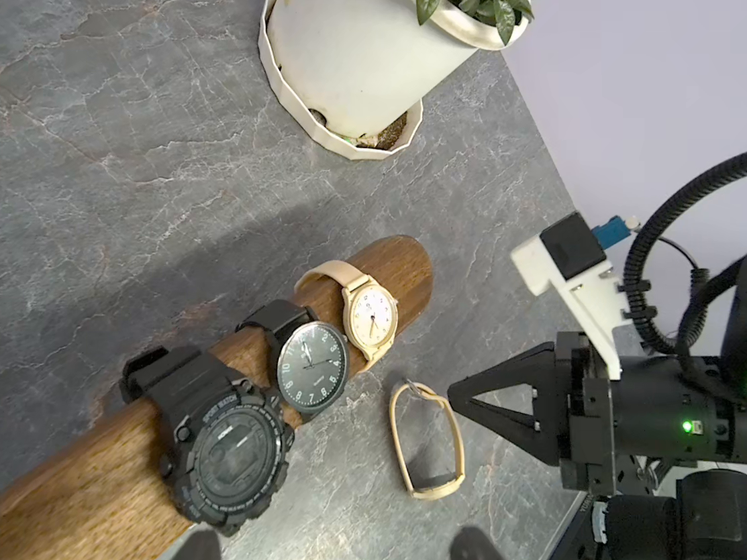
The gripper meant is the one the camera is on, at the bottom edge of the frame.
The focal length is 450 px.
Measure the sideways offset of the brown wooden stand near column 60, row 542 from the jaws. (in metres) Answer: left by 0.088m
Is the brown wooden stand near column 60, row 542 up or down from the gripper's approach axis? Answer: down
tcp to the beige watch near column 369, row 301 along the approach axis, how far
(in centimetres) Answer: 14.6cm
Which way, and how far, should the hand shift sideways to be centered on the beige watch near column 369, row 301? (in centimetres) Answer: right by 2.2cm
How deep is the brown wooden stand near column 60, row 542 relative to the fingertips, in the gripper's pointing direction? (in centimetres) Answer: 3.7cm
